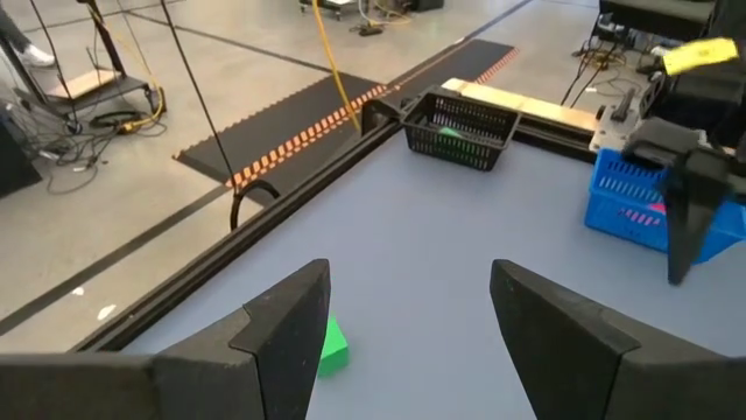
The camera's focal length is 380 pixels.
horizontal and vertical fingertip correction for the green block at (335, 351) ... left by 44 mm, down by 154 mm
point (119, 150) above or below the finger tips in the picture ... above
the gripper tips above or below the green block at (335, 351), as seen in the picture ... above
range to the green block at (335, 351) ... 305 mm
